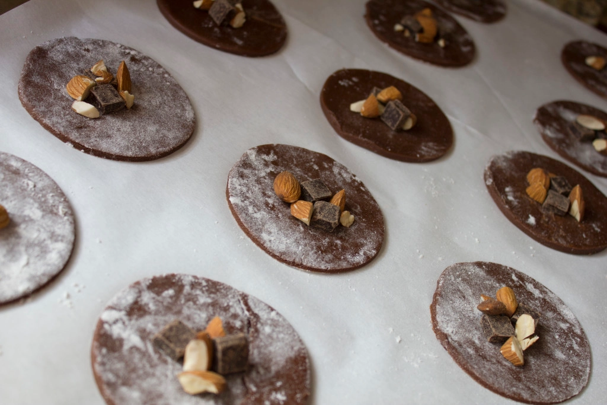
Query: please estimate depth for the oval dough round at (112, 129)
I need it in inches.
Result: 12.5 in
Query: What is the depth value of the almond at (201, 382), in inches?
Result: 10.0 in
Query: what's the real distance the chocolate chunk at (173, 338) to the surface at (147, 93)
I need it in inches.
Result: 5.1 in
